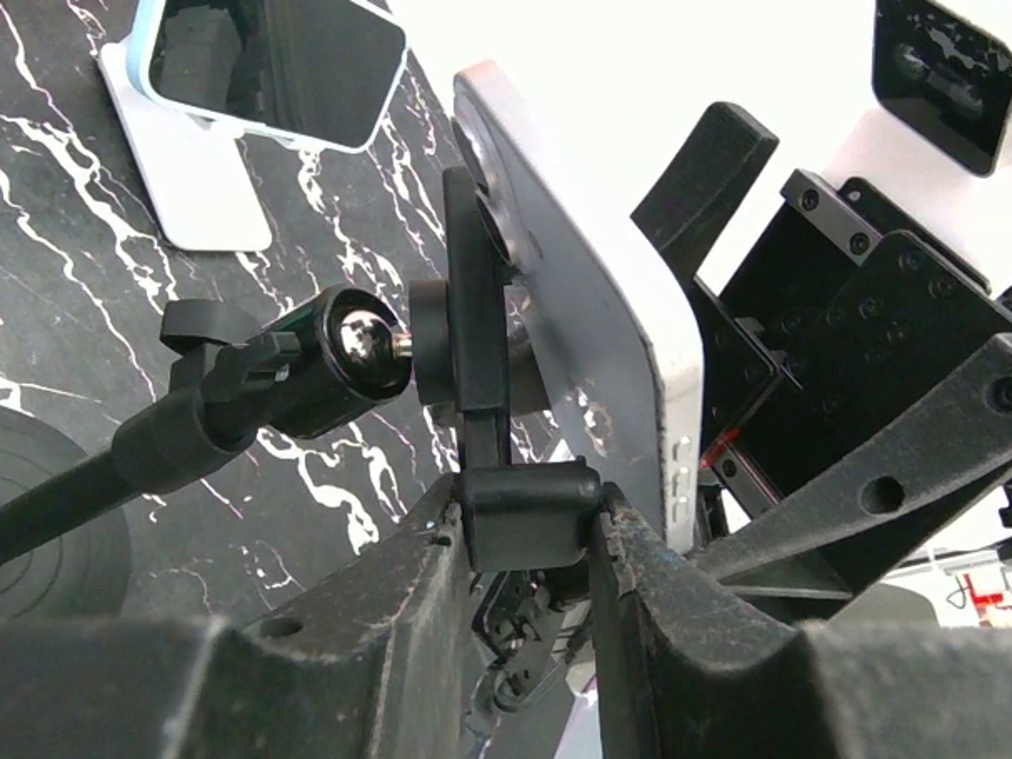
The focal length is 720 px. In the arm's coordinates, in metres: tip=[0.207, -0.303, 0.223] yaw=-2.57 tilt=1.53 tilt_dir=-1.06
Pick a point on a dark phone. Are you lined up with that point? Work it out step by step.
Dark phone: pixel (285, 65)
Spot straight below the gripper: (7, 656)
Gap right in the picture ~ -0.022 m, after correcting for the viewing angle (in raw pixels, the point is right of the landing spot)
Gap up in the picture ~ 0.257 m
Picture right, in the arm's axes = (cos(yaw), sin(yaw)) = (cos(-2.57), sin(-2.57)) = (-0.841, -0.541)
Picture up, in the arm's axes = (-sin(yaw), cos(yaw)) = (0.541, -0.841)
Move = gap right * picture right + gap up * picture up = -0.022 * (-0.841, -0.541) + 0.257 * (0.541, -0.841) = (0.158, -0.204) m
Target = tip + move = (0.207, -0.303) + (0.158, -0.204) = (0.365, -0.507) m
Distance to move = sqrt(0.158**2 + (-0.204)**2) = 0.258 m
Lined up (within 0.02 m)? 0.258 >= 0.02, so no
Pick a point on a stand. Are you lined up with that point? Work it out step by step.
Stand: pixel (192, 167)
Spot straight below the gripper: (7, 656)
Gap right in the picture ~ -0.013 m, after correcting for the viewing angle (in raw pixels, the point is right of the landing spot)
Gap up in the picture ~ 0.248 m
Picture right, in the arm's axes = (cos(yaw), sin(yaw)) = (cos(-2.57), sin(-2.57)) = (-0.841, -0.541)
Picture up, in the arm's axes = (-sin(yaw), cos(yaw)) = (0.541, -0.841)
Move = gap right * picture right + gap up * picture up = -0.013 * (-0.841, -0.541) + 0.248 * (0.541, -0.841) = (0.145, -0.202) m
Target = tip + move = (0.207, -0.303) + (0.145, -0.202) = (0.352, -0.505) m
Distance to move = sqrt(0.145**2 + (-0.202)**2) = 0.249 m
Lined up (within 0.02 m)? 0.249 >= 0.02, so no
